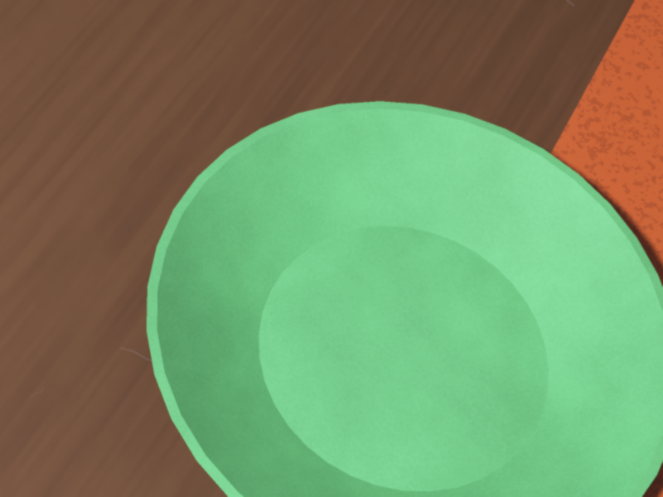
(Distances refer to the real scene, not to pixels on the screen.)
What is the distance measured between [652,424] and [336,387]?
96mm

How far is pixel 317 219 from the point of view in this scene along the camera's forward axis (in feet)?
1.56

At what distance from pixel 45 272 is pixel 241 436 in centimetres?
8.6

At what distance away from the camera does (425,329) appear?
0.47m

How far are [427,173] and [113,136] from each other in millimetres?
105

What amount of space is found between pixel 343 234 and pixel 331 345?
42 millimetres

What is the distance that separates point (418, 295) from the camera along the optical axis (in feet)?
1.55

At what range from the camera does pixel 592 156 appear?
1.709 ft

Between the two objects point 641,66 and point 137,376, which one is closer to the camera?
point 137,376

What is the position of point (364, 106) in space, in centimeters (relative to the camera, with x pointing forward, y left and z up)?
(48.3, -1.1, 4.7)

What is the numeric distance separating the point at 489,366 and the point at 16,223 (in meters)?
0.16

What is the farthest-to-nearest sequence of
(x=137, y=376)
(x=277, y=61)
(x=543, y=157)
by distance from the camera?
1. (x=277, y=61)
2. (x=543, y=157)
3. (x=137, y=376)

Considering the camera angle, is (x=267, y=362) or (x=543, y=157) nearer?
(x=267, y=362)

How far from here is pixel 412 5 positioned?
0.54 meters

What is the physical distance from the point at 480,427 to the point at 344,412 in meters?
0.04

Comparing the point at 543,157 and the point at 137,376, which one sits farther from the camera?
the point at 543,157

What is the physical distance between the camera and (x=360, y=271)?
0.47m

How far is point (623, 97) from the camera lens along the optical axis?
538 mm

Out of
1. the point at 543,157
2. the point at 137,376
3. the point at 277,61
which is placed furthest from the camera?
the point at 277,61

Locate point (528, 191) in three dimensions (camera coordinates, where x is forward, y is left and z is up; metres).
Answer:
(0.486, -0.065, 0.019)

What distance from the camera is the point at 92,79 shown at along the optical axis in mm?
500

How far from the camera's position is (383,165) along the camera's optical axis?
1.590 feet

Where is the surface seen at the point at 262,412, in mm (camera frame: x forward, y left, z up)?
(438, 21, -49)
